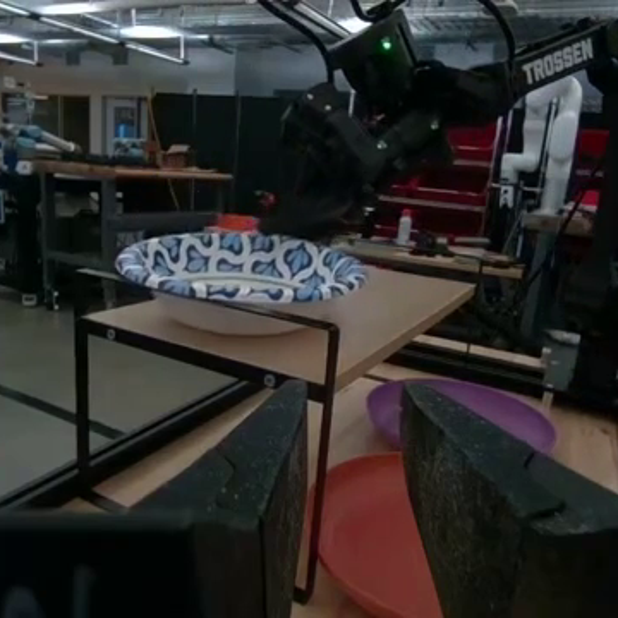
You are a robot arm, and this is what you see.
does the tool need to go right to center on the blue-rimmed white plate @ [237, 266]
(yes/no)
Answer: No
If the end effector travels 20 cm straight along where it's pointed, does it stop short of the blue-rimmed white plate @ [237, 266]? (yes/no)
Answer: Yes
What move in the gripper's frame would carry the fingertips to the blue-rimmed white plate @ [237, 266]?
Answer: 7.5 cm to the left, 7.2 cm down and 37.3 cm forward
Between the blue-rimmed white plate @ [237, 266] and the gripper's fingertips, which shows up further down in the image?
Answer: The gripper's fingertips
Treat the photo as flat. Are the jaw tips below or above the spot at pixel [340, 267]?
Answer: Below
